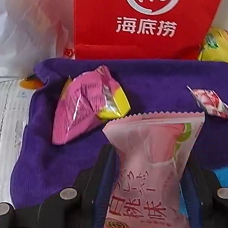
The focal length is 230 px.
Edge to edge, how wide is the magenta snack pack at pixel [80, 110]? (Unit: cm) 9.5
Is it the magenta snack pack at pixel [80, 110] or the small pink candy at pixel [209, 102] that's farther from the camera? small pink candy
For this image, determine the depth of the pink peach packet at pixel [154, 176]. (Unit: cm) 9.3
